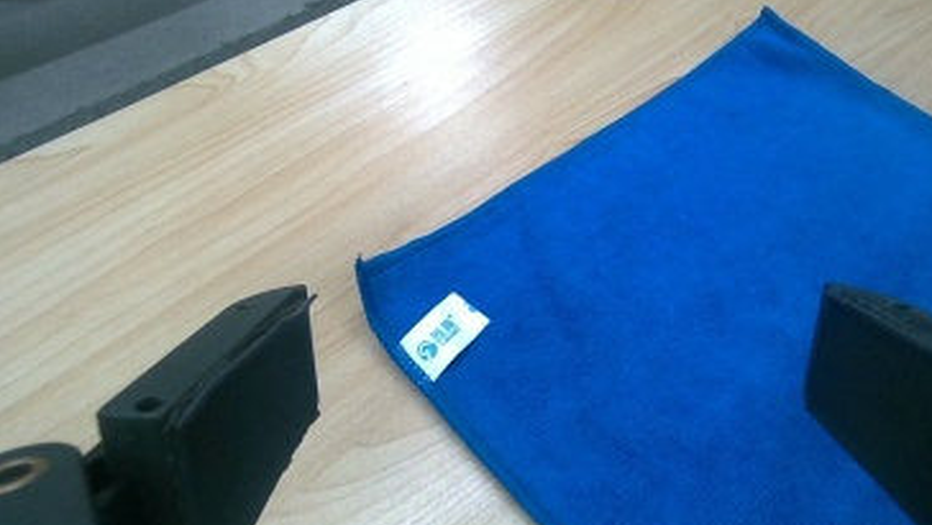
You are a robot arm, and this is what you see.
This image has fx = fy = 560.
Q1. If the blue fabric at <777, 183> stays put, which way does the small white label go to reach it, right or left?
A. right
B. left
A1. A

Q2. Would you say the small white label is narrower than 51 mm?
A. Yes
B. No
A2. A

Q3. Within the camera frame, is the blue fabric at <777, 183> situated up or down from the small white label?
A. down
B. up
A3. B

